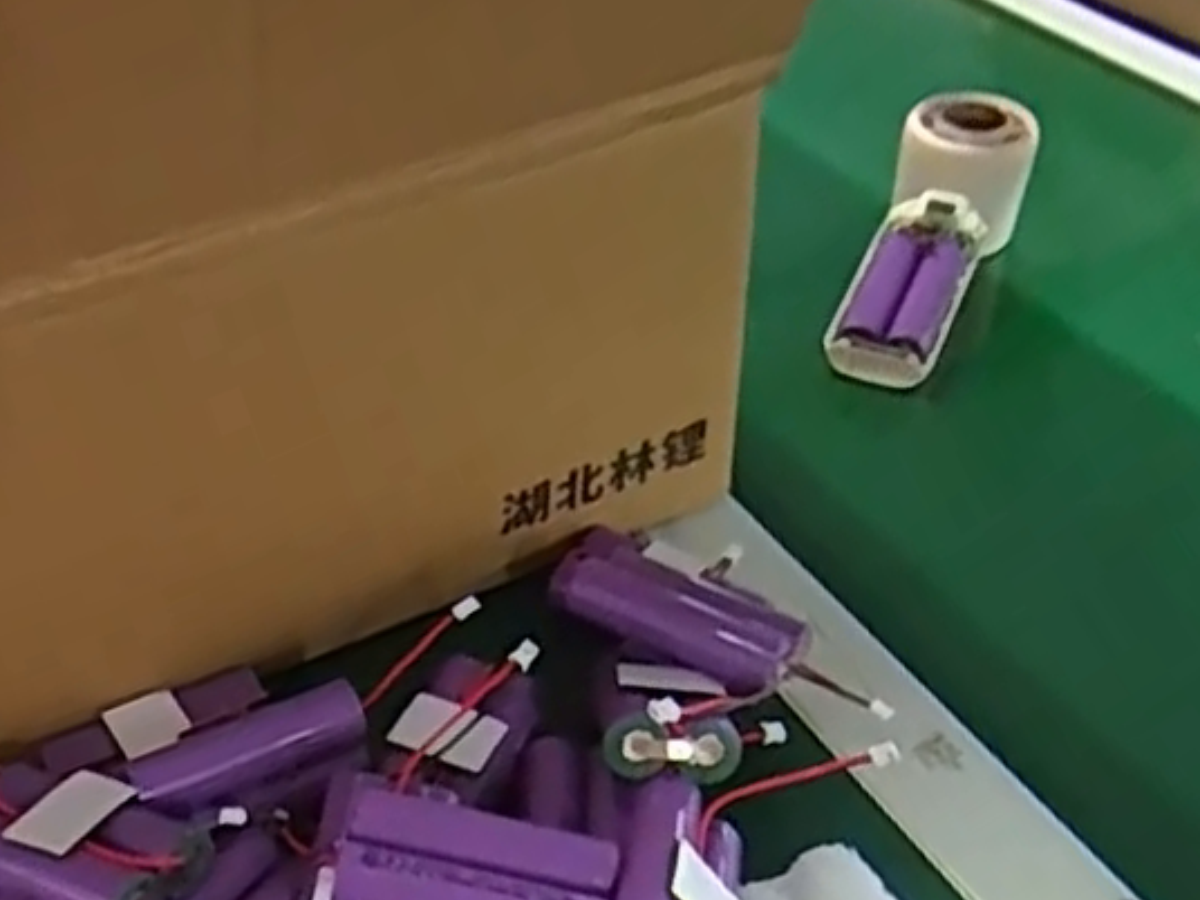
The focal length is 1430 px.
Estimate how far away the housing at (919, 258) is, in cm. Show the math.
Opposite edges: (990, 93), (878, 388)
True size ≈ 13.6 cm
Size in the image = √((990 - 878)² + (388 - 93)²) = 316 px
Depth = focal length × true size / size in the image = 1430 × 13.6 / 316 = 61.5 cm
